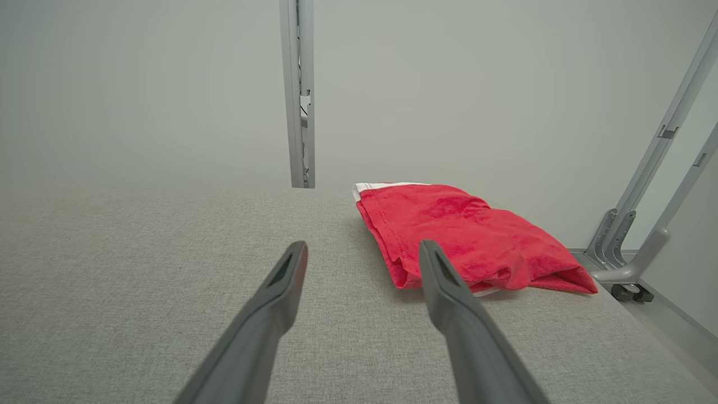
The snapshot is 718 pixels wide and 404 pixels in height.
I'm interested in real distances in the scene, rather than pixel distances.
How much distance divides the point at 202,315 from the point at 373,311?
0.145m

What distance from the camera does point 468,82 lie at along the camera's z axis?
705 mm

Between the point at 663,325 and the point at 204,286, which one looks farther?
the point at 663,325

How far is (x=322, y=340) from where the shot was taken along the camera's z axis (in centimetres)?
21.8

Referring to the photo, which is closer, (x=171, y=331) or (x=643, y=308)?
(x=171, y=331)

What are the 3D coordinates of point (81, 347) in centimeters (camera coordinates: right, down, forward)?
(-20.6, 9.3, 19.5)

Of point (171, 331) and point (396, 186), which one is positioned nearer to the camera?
point (171, 331)

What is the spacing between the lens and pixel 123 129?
71.1cm

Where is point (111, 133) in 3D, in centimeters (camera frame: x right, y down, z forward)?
(-65.7, -24.0, 71.4)

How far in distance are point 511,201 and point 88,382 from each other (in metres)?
0.978

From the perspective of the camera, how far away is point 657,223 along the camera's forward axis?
760mm

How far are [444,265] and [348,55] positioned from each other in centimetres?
71.7

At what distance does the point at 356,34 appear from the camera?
0.648 m

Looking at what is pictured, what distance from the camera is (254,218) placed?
0.375m

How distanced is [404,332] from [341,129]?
63.1cm

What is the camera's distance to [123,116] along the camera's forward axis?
2.287 feet

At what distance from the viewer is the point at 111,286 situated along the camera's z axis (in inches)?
9.69

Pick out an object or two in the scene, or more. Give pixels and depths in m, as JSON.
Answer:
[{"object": "caster", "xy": [641, 296], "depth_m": 0.818}]
